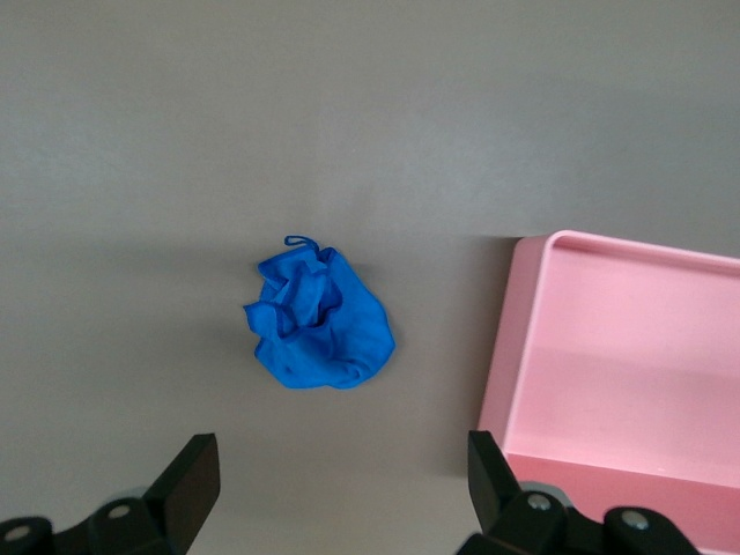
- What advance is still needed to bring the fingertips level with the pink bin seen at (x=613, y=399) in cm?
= 27
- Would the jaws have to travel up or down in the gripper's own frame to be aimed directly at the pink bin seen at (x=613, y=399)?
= down
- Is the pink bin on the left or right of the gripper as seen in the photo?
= right
